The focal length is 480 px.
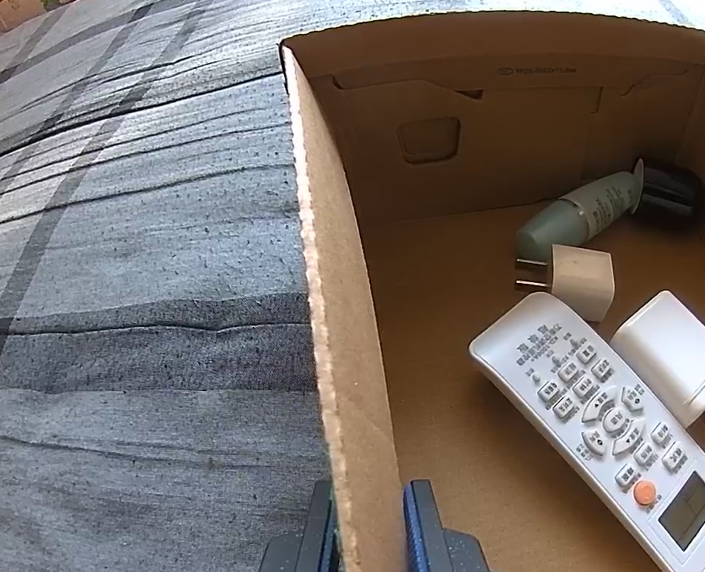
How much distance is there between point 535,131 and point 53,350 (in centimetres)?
29.2

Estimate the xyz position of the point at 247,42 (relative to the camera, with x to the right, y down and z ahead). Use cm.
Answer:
(-10.9, -26.2, 44.9)

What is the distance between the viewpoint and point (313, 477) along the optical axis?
0.583ft

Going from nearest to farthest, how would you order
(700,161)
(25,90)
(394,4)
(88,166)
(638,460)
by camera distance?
(638,460) < (700,161) < (88,166) < (394,4) < (25,90)

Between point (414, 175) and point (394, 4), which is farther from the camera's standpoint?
point (394, 4)

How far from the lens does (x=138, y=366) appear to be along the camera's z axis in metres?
0.226

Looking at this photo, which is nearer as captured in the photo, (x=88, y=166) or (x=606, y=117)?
(x=606, y=117)

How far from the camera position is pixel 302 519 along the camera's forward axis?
16.7 centimetres

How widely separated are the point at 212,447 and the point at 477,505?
11.4cm

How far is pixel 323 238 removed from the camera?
111 millimetres

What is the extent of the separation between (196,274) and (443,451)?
164mm

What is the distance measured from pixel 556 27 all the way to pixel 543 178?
0.290ft

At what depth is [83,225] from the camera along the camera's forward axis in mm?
311

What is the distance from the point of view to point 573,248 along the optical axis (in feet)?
0.654

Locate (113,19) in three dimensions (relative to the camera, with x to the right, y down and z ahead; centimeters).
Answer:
(-37.5, -44.6, 60.9)

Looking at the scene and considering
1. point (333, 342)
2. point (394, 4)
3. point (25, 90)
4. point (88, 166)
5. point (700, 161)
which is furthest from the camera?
point (25, 90)

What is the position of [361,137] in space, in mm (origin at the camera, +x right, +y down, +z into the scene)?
(4, -69, 214)

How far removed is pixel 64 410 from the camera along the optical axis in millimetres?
217

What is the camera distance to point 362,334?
118 mm

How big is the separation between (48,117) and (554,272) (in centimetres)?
55.2

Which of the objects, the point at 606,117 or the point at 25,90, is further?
the point at 25,90

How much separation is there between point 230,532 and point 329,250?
0.126 metres

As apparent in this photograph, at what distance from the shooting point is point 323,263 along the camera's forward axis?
104 mm
